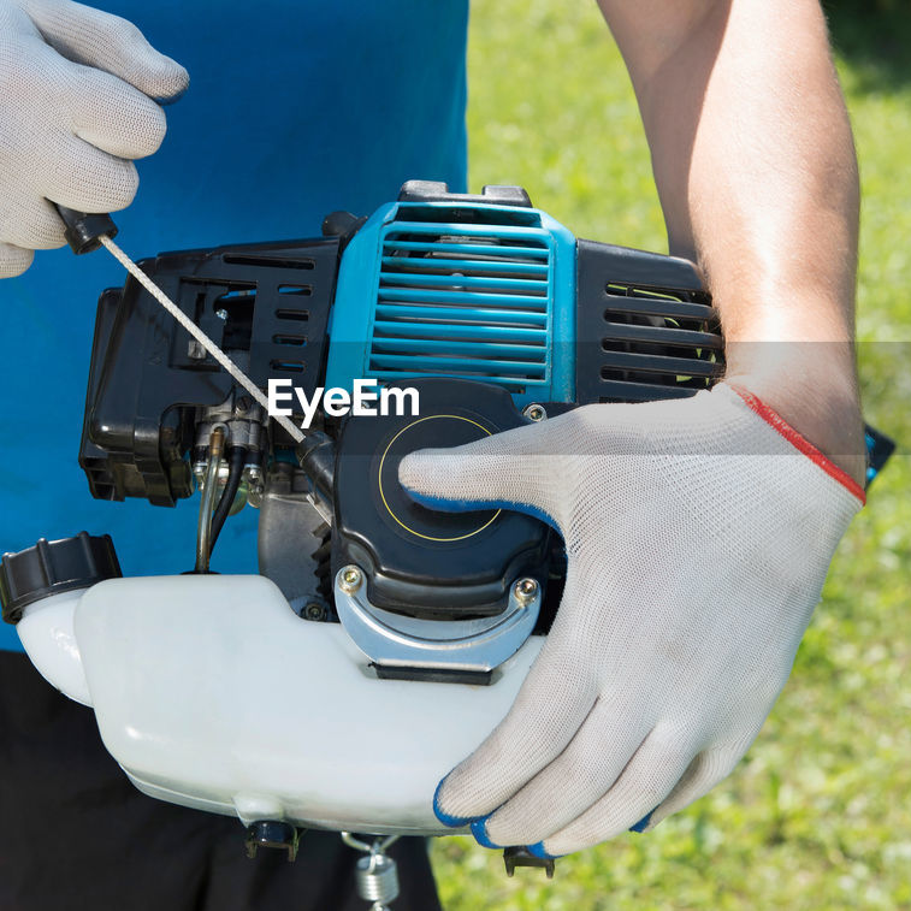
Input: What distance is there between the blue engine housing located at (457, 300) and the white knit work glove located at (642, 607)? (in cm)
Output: Looks like 13.7 centimetres.
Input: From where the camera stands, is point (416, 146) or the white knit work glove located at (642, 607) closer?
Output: It's the white knit work glove located at (642, 607).
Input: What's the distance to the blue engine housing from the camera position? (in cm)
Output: It's 74.4 centimetres away.
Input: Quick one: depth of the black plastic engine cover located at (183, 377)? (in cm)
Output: Around 73.3 centimetres.
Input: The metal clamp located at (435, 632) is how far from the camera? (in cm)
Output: The camera is 68.3 centimetres from the metal clamp located at (435, 632).
